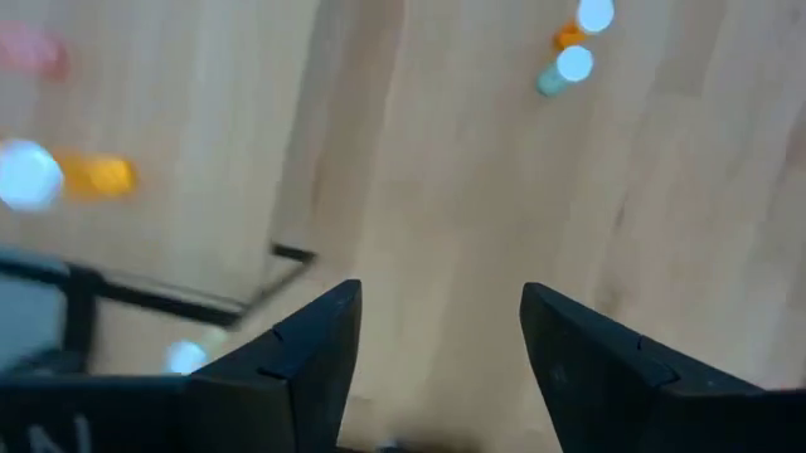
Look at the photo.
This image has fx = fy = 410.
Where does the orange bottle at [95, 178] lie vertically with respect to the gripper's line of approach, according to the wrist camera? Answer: Up: 0.009 m
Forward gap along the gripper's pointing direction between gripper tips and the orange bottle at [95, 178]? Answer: 0.111 m
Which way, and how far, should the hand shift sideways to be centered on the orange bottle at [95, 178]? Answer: Left: 0.173 m
